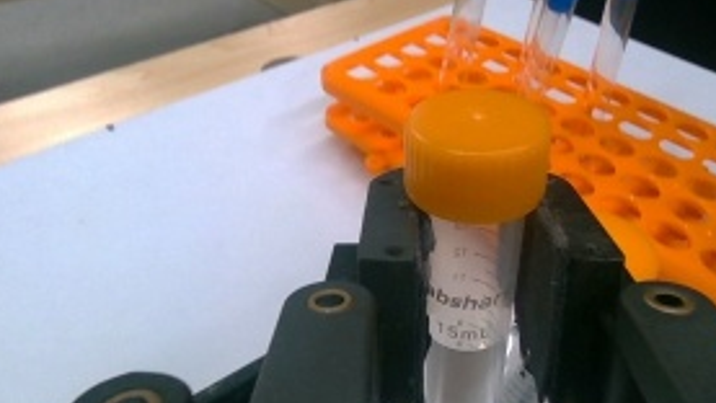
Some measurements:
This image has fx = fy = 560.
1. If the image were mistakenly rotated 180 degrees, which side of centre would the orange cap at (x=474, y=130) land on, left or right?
left
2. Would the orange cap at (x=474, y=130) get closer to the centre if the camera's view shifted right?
yes
